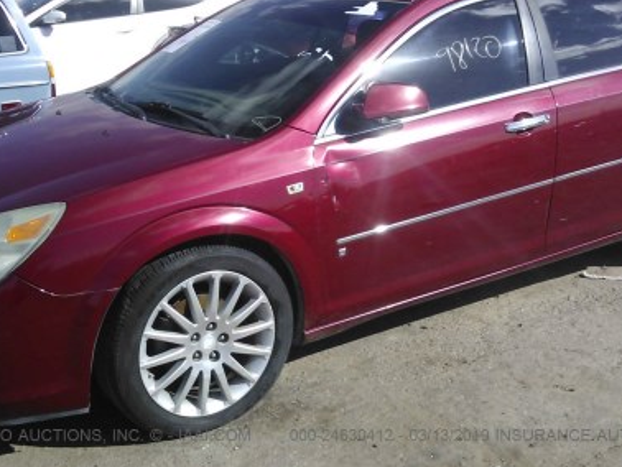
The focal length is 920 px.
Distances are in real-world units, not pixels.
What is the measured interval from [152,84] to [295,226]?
4.13 feet

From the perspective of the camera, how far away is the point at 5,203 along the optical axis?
3.19 m

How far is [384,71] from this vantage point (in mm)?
3800

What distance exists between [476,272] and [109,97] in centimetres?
191

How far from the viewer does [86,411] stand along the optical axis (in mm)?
3274

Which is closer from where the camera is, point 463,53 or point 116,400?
point 116,400

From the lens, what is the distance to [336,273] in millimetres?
3670

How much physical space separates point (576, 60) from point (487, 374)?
5.16 feet

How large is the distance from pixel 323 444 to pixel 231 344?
1.66 ft

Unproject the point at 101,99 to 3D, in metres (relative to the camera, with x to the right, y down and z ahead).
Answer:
(-1.01, -0.64, 4.36)

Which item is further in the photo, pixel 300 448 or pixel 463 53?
pixel 463 53

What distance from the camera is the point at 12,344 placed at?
3.03 metres

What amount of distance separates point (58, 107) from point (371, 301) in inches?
69.9

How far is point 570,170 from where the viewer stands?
430 centimetres

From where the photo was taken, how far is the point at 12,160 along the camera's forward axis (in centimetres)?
357

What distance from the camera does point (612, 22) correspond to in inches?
181

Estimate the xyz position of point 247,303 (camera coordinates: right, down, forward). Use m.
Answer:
(-0.24, 0.27, 3.46)

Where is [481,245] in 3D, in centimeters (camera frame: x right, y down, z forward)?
(76, 6, 411)

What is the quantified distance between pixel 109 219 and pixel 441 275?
5.15 ft

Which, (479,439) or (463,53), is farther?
(463,53)

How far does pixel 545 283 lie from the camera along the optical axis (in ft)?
16.2
